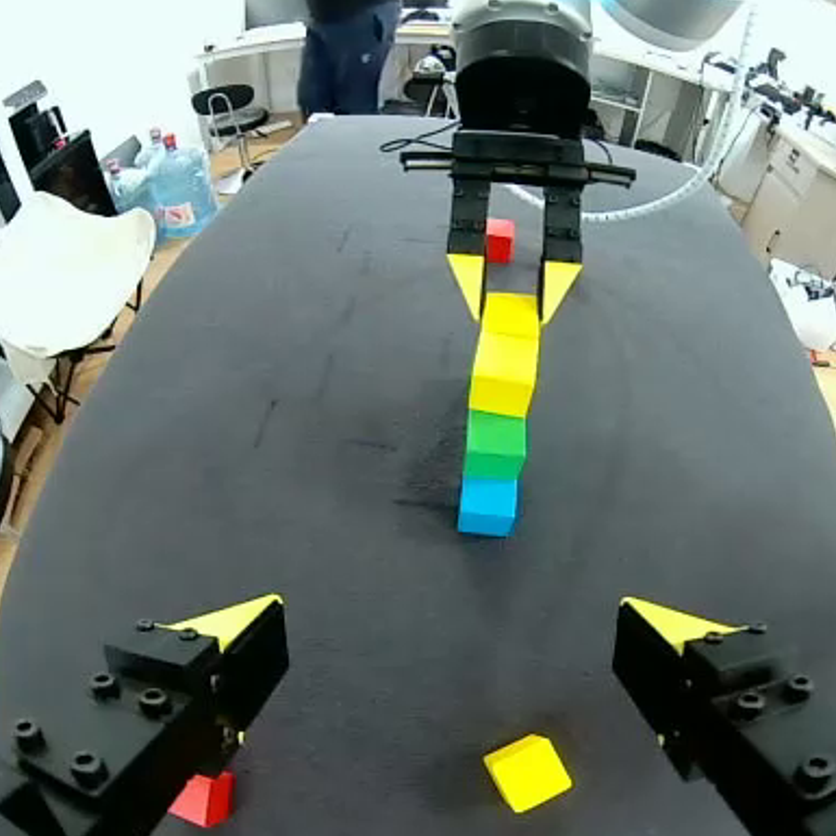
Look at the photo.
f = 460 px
Going straight from the solid red cube seen at x=203, y=795 to the yellow cube seen at x=526, y=769 covers 16.2 centimetres.
Side to side, the width of the green cube seen at x=498, y=448 is about 3.0 centimetres.
